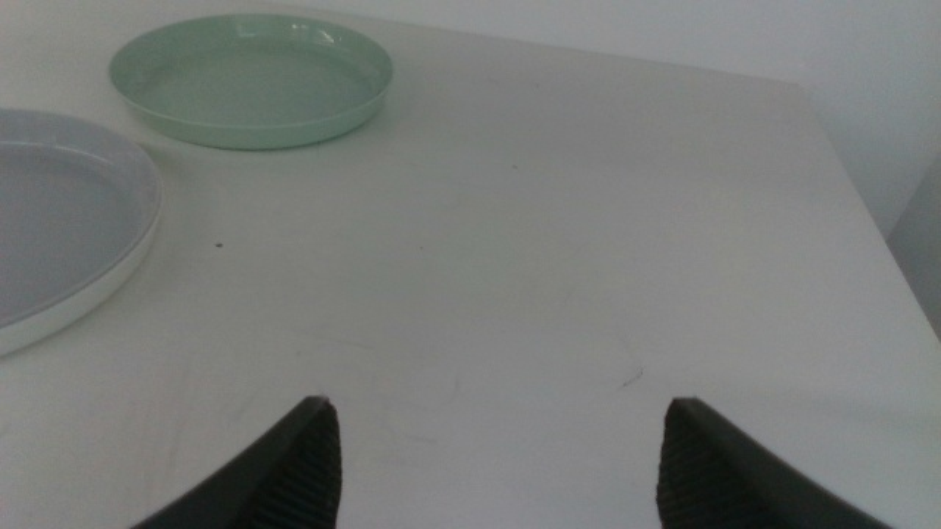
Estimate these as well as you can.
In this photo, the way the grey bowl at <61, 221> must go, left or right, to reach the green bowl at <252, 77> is right.
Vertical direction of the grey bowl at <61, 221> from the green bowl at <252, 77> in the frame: down
